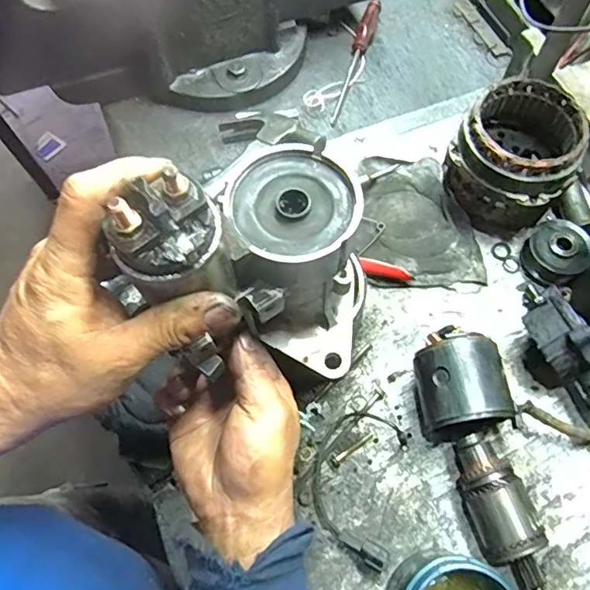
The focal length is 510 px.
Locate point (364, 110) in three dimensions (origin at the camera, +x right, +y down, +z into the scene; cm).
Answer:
(9.8, -26.0, 70.6)

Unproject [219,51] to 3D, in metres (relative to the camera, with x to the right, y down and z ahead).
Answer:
(-0.100, -0.321, 0.669)

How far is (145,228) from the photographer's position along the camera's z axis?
23.4 cm

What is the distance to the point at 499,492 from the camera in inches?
16.96

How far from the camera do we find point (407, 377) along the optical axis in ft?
1.724

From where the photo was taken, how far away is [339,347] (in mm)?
388

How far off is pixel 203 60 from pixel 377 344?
0.438 meters

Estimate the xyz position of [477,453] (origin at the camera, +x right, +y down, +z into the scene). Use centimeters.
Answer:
(16.4, 14.1, 45.5)

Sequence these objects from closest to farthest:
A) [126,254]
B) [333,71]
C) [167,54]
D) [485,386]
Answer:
[126,254] < [485,386] < [167,54] < [333,71]

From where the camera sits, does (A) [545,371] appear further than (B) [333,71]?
No

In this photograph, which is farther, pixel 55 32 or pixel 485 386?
pixel 55 32

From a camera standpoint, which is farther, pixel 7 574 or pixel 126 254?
pixel 7 574

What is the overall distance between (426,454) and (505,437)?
0.081 meters

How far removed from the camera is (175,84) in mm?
675

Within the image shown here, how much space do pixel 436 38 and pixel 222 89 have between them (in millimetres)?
351

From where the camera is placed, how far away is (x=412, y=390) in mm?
519

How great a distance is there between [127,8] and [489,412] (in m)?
0.578

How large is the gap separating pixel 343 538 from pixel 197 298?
300mm

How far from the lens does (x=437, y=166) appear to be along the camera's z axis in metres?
0.615

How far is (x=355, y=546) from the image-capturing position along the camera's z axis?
0.449 m

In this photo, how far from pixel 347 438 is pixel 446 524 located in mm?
116

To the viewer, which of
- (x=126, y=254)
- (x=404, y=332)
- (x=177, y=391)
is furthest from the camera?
(x=404, y=332)

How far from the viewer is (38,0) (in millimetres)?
573
